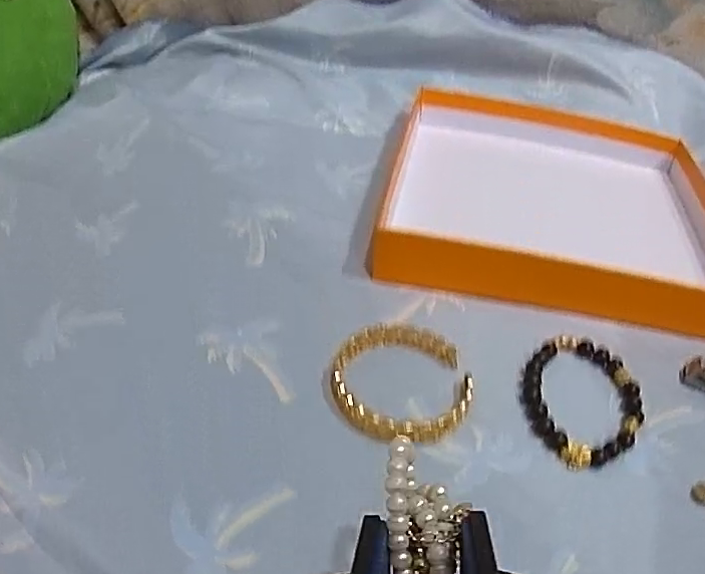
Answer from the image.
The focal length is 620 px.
Tell me the distance from the viewpoint to the surface at (63,113). (Unit: centimeters) Round it. 44
Which is further into the scene, the surface at (218,563) or the surface at (338,408)? surface at (338,408)
How far is the surface at (359,307) from me, looking through this camera? (Unit: centimeters) Round it. 29
Range to the surface at (253,344)? (Unit: centimeters) Round it. 26
I'd like the distance from the camera to the surface at (550,319). (Unit: centimeters) Round it. 29
Q: distance between the surface at (63,113) and the surface at (338,408)? (Unit: centimeters) Round it. 36
